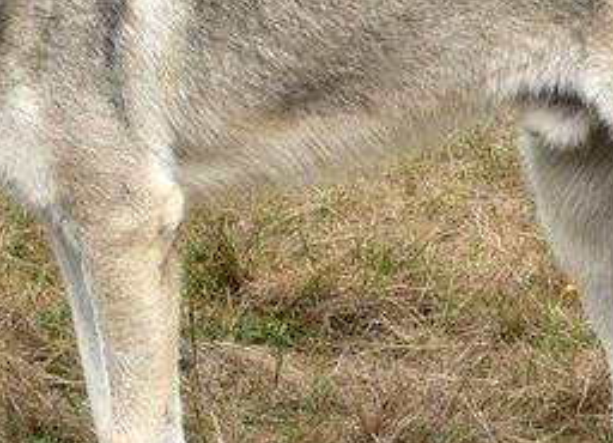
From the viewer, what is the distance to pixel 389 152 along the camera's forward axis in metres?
4.31

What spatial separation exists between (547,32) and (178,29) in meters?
0.77

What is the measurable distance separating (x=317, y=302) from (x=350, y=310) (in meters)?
0.10

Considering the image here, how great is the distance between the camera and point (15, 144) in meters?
3.94

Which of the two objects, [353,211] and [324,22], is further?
[353,211]

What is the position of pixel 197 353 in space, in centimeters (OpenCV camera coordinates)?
(-28, 34, 510)

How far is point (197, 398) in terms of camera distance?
483 cm

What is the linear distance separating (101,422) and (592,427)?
47.6 inches

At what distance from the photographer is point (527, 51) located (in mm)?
4088

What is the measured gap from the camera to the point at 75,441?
4675mm

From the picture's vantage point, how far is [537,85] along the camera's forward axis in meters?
4.11

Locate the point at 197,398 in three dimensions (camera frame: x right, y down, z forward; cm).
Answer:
(-26, 43, 483)

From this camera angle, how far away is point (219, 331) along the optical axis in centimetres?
531

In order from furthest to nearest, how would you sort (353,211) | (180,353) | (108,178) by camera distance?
(353,211) → (180,353) → (108,178)

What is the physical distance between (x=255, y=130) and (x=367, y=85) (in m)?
0.26

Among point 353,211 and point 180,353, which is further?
point 353,211

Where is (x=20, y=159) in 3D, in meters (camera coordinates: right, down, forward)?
(-0.57, -0.12, 3.95)

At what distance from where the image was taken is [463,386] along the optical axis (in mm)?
4816

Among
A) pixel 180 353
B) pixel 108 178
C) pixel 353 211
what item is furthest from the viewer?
pixel 353 211

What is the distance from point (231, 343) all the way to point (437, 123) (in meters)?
1.17

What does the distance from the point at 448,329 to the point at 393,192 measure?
3.20 ft

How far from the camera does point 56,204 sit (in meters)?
3.98

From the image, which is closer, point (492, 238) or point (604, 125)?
point (604, 125)
